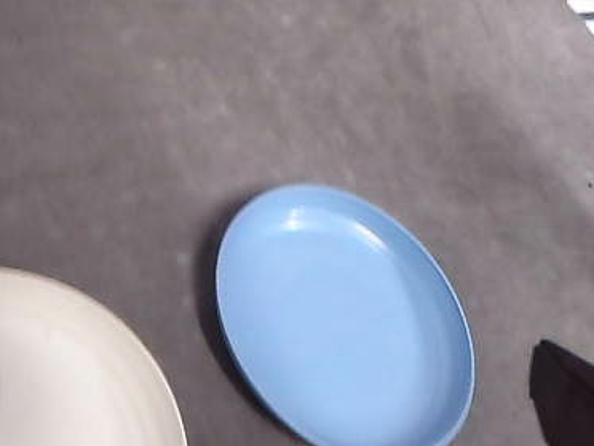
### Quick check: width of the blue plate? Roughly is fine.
20 cm

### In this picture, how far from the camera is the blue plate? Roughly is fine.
50 cm

